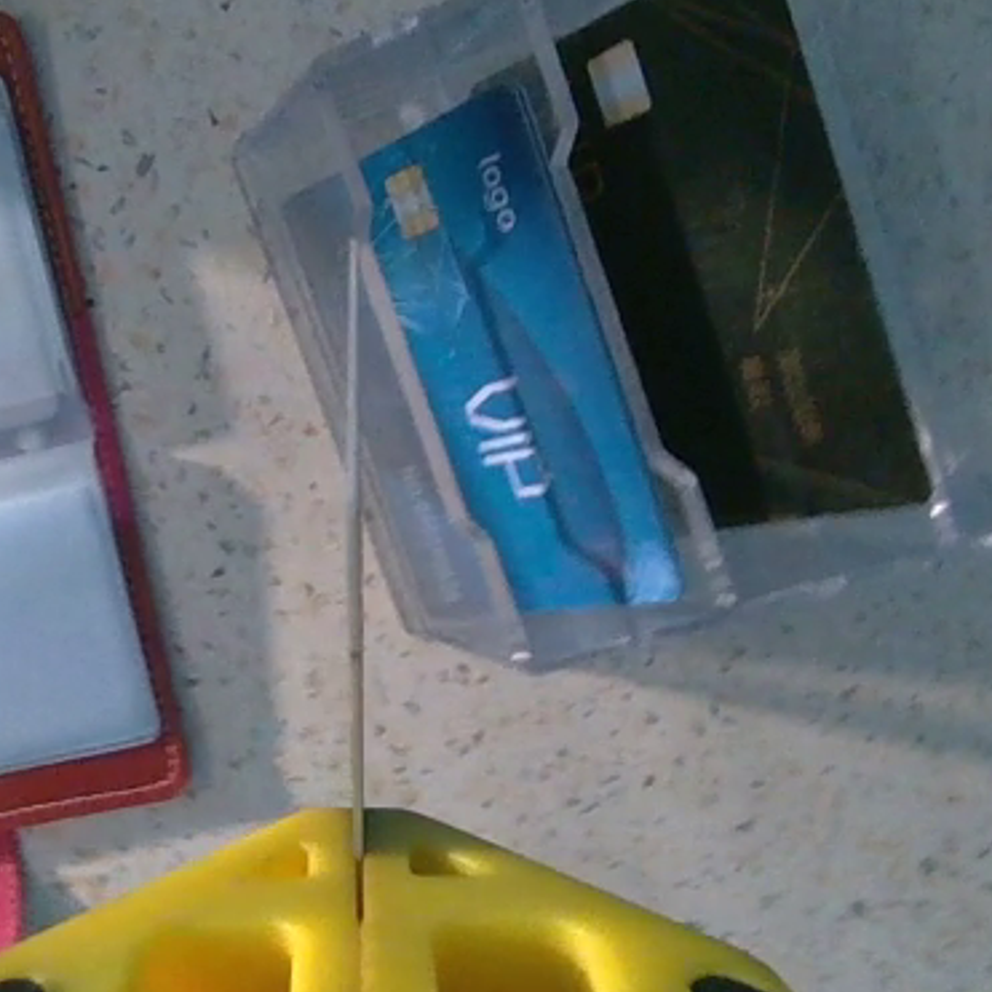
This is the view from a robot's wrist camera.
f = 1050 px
- What's the approach-axis offset to the blue card @ 514,389 from the fingertips in centimeters? No need to be exact. Just the number.
= 10
- Is the blue card @ 514,389 left or right of the gripper, and by how much in centimeters? No need to be exact. Just the number. Use signs: + is right.
= 3
- L/R offset to the dark card @ 747,276 from the tips in centimeters? No need to be exact. Just the number. Use signs: + is right.
= 6
